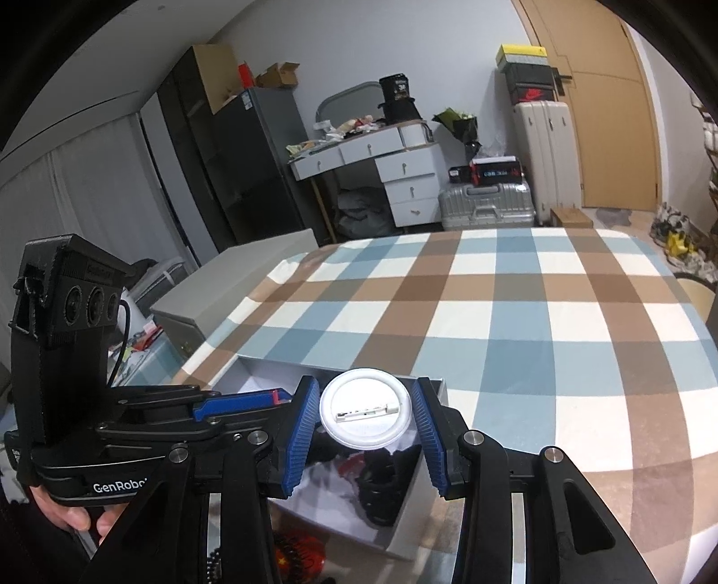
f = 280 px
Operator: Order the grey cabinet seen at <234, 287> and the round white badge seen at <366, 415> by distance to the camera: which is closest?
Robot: Closer: the round white badge
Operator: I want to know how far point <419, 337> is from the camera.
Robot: Somewhere near 27.7cm.
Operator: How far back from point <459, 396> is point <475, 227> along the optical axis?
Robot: Depth difference is 102.5cm.
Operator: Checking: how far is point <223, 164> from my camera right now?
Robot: The camera is 189.2cm from point <223, 164>.
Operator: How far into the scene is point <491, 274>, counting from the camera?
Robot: The camera is 33.1cm from point <491, 274>.
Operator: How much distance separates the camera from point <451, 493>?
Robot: The camera is 6.4cm from point <451, 493>.
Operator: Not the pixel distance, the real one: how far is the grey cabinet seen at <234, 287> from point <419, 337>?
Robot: 36.4cm or so.
